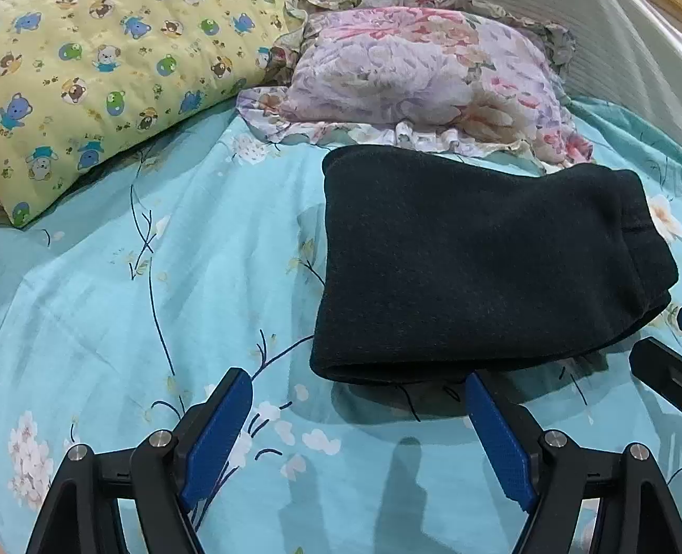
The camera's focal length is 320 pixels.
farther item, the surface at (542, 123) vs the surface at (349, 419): The surface at (542, 123).
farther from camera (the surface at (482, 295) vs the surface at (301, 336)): The surface at (301, 336).
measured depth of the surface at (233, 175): 0.29 meters.
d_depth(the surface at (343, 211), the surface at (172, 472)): 0.11 meters.
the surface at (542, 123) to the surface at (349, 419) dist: 0.40 meters.
